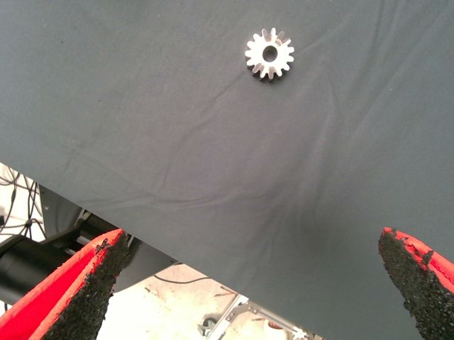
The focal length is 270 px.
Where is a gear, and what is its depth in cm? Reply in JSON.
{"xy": [268, 52], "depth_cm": 29.7}
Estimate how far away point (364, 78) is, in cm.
31.6
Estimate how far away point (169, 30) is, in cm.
31.1
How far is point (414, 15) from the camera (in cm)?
30.0
